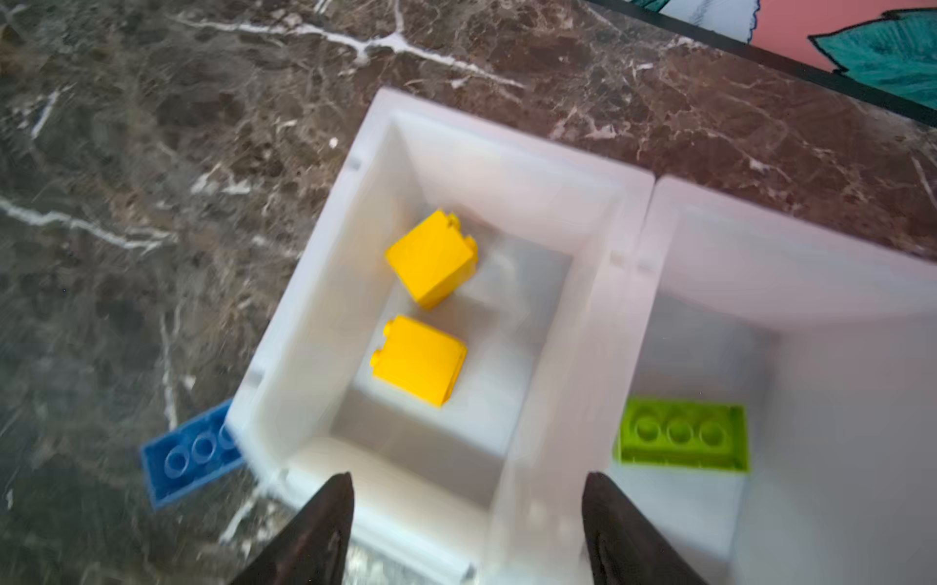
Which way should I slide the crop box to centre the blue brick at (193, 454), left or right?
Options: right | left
left

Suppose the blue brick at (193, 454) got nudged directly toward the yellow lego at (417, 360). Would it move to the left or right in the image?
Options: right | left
right

